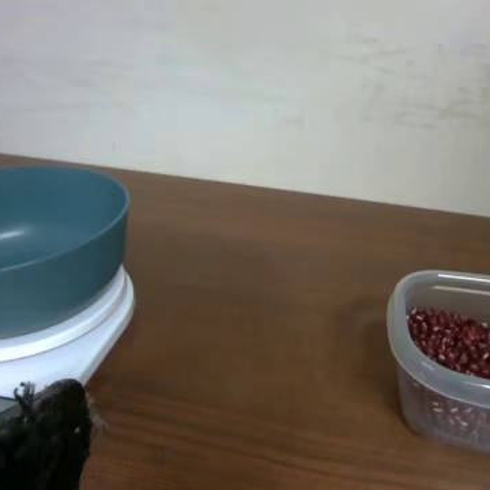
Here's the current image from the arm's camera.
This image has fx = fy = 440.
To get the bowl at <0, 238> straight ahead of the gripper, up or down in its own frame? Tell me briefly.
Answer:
Move down.
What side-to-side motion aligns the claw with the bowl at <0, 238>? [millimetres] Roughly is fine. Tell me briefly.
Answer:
From here, 255 mm left.
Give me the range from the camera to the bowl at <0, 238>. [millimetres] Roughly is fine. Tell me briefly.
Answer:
Approximately 366 mm.
